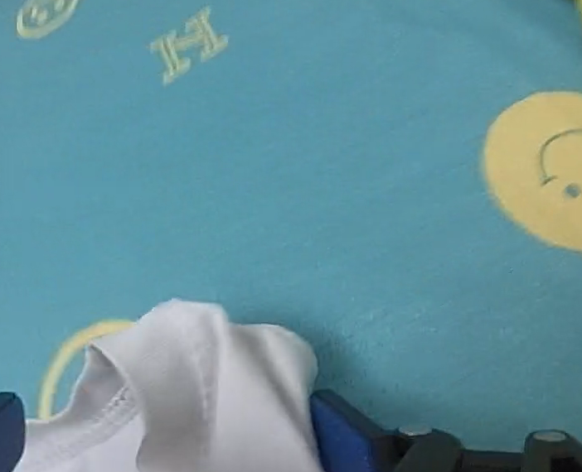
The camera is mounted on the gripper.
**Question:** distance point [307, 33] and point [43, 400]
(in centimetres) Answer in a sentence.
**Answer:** Measured point to point, point [307, 33] and point [43, 400] are 21.4 centimetres apart.

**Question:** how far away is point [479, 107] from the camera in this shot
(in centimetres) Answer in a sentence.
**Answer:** From the viewpoint of this photo, point [479, 107] is 23.3 centimetres away.

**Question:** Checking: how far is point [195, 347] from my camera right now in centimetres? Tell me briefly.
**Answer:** Point [195, 347] sits 15.6 centimetres from the camera.

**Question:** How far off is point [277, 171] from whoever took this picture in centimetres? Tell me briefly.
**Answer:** The depth of point [277, 171] is 25.7 centimetres.

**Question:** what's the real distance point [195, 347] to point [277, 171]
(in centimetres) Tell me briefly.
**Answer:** Between point [195, 347] and point [277, 171], the distance is 11.7 centimetres.

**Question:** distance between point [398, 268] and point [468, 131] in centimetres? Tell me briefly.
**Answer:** Point [398, 268] and point [468, 131] are 6.3 centimetres apart.

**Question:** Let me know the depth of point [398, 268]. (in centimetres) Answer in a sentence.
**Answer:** From where the picture was taken, point [398, 268] is about 21.0 centimetres away.

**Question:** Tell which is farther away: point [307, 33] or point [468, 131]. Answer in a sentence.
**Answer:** In terms of distance to the camera, between point [307, 33] and point [468, 131] the larger belongs to point [307, 33].

